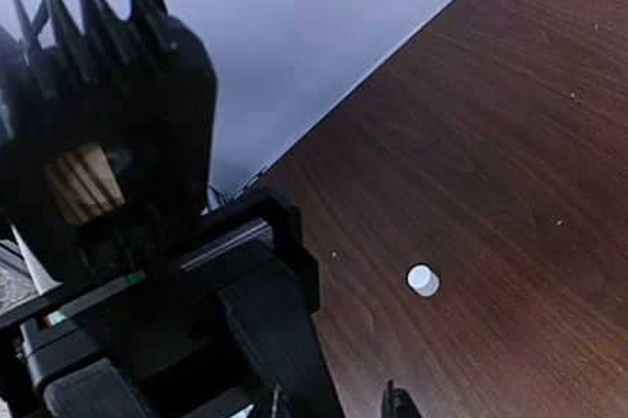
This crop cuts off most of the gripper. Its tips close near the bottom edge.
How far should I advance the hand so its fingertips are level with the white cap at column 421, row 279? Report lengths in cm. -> ~29.1 centimetres
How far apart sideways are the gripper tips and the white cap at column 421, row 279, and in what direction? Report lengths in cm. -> right by 8.7 centimetres
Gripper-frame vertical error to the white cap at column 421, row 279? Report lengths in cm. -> down by 19.3 centimetres
